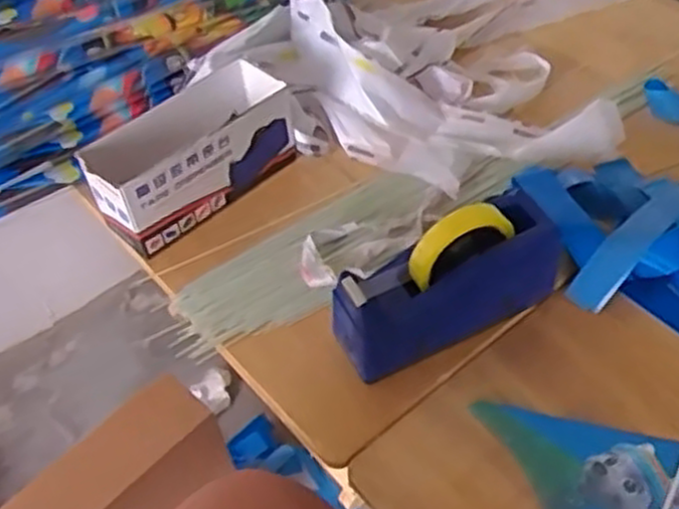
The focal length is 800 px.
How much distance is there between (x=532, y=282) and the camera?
2.396 ft

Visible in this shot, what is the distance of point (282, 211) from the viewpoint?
904mm

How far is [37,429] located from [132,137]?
68.3cm

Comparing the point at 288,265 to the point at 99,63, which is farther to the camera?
the point at 99,63

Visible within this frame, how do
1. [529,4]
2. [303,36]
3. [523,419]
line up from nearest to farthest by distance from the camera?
[523,419], [303,36], [529,4]

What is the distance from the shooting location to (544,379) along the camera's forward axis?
0.736 metres

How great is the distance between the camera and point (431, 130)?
891 millimetres

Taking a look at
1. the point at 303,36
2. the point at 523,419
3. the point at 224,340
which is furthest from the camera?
the point at 303,36

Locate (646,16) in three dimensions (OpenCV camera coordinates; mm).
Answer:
(394, -306, 1013)

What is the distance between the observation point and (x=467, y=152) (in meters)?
0.868

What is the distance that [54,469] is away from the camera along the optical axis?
84.1 centimetres

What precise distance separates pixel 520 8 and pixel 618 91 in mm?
193

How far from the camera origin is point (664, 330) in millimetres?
731

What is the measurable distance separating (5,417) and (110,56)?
66.4 centimetres

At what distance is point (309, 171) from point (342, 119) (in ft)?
0.233

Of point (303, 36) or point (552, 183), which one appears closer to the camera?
point (552, 183)

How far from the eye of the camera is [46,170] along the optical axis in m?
0.892

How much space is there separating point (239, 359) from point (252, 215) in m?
0.203

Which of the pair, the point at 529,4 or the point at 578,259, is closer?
the point at 578,259

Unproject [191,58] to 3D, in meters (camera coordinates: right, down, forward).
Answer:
(-0.175, -0.231, 0.946)

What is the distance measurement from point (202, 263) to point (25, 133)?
0.258 m

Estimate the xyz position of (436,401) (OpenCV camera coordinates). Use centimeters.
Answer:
(8.5, 12.9, 69.6)

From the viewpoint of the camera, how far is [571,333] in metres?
0.748
